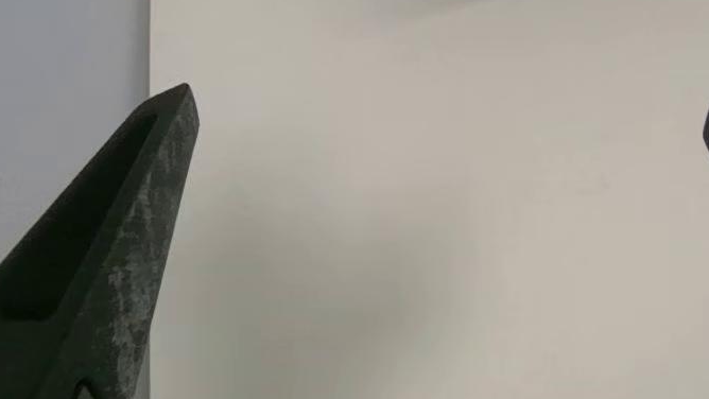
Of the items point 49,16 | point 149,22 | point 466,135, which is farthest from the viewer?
point 149,22

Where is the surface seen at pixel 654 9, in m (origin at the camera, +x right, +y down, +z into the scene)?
(0.160, -0.101, 0.347)

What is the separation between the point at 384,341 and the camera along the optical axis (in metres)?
0.365

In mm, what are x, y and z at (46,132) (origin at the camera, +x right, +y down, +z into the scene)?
(-176, -39, 401)

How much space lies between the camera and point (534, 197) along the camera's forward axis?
0.350 meters

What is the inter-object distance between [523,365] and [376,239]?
103mm

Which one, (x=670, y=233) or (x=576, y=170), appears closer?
(x=670, y=233)

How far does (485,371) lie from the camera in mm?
340

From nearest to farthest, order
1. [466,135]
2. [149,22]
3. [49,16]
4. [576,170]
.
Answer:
[576,170] → [466,135] → [49,16] → [149,22]

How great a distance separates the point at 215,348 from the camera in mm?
407

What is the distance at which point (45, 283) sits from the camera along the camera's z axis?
83 millimetres

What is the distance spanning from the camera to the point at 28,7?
0.405 meters

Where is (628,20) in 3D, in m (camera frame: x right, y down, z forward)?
(0.148, -0.096, 0.351)

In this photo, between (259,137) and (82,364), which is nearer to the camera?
(82,364)

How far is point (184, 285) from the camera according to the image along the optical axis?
1.402 ft

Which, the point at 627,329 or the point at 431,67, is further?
the point at 431,67

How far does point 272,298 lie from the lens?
0.400 meters

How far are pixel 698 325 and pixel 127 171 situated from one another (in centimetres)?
28.4

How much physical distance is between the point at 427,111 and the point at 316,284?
4.55 inches

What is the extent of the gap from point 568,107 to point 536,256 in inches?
3.17

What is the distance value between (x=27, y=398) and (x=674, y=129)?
1.071 ft

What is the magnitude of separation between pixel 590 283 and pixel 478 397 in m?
0.077

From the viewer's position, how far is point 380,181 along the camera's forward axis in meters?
0.390
